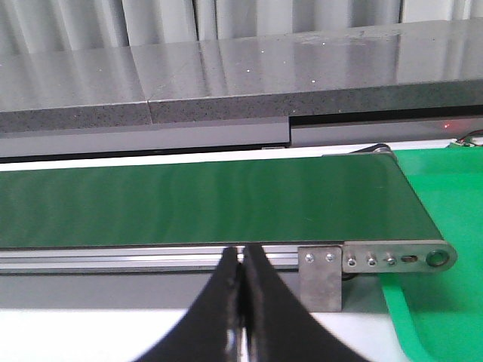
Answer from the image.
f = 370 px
Which half of the photo would you search to find the metal bracket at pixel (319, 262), right or left? Return JSON.
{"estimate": "right"}
If a marble started at the metal bracket and rolled straight toward the right edge of the photo, would it cross the photo's centre line? Return JSON.
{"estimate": "no"}
